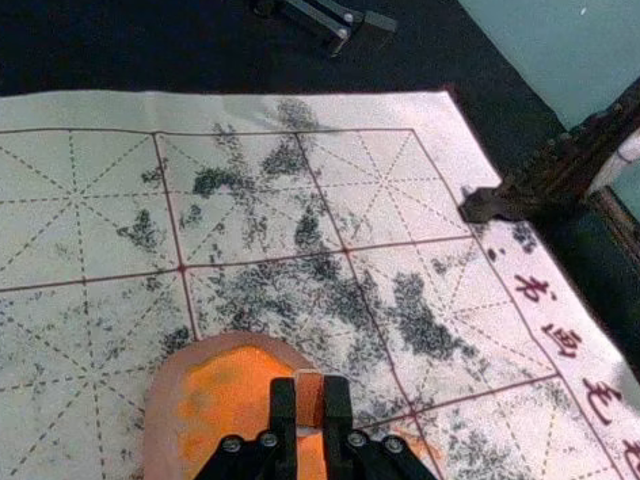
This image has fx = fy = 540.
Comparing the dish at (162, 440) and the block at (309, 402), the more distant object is the dish.
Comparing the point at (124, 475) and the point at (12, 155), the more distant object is the point at (12, 155).
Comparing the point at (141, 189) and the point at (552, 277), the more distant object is the point at (552, 277).
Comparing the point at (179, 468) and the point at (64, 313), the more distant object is the point at (64, 313).
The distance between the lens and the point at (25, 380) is 0.224 m.
